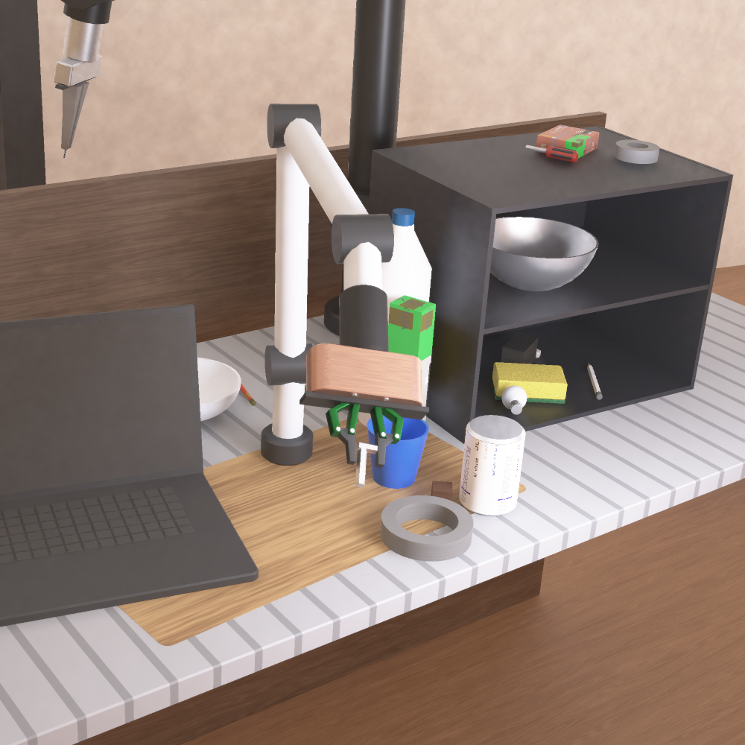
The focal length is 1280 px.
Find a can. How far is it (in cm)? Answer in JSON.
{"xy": [492, 465], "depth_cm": 157.8}
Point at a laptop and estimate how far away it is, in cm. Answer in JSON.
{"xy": [106, 466], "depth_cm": 159.3}
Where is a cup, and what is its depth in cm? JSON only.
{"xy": [400, 454], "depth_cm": 163.0}
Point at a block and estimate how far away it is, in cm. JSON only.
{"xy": [520, 349], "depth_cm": 197.9}
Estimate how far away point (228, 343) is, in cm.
204.9
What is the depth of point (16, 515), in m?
1.523
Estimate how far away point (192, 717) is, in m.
2.470
